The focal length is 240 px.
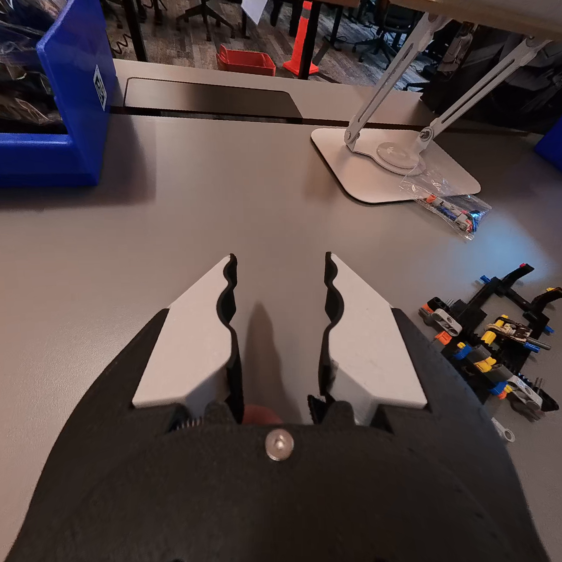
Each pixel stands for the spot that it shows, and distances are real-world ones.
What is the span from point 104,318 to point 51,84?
6.29 inches

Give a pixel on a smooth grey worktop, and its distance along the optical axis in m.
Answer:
(212, 212), 0.235 m

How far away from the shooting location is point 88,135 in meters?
0.211

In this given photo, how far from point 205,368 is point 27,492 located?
13.6 centimetres

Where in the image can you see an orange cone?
(301,39)

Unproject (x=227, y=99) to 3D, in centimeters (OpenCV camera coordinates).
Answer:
(-8.4, -28.6, 37.1)

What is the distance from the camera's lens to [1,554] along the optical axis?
104 millimetres

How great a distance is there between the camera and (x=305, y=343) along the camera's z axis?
0.179m

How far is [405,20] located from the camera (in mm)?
2959

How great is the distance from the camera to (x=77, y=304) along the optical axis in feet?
0.547

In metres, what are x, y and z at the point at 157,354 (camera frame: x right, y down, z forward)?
(-0.038, 0.023, 0.073)

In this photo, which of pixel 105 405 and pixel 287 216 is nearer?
pixel 105 405

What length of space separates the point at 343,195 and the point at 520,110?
1.693 ft

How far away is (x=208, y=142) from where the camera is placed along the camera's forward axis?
0.299m

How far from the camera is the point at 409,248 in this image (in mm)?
255

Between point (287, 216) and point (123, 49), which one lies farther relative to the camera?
point (123, 49)

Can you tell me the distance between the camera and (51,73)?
153mm

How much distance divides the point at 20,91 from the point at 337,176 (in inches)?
11.85

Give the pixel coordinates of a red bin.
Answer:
(246,62)

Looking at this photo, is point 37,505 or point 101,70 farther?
point 101,70
